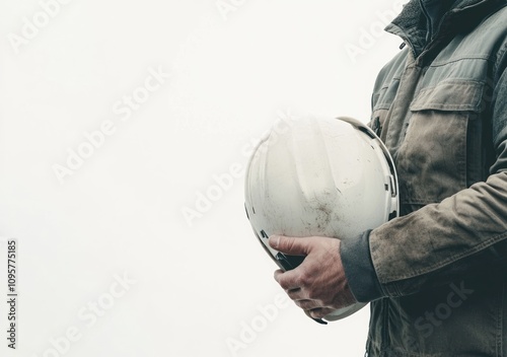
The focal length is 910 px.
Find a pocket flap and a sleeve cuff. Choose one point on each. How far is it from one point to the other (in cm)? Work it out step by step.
Pocket flap: pixel (450, 96), depth ≈ 135.8 cm
Sleeve cuff: pixel (360, 268), depth ≈ 130.1 cm
Difference across the image ≈ 28.8 cm
Depth difference = 135.8 − 130.1 = 5.7 cm
Straight-line distance = √(difference across the image² + depth difference²) = √(28.8² + 5.7²) = 29.4 cm
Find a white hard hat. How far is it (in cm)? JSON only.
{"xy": [319, 184], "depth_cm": 139.6}
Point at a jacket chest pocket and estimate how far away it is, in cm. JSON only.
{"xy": [440, 142], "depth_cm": 134.6}
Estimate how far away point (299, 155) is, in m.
1.420
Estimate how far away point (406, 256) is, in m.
1.283
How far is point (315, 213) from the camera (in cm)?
139.3
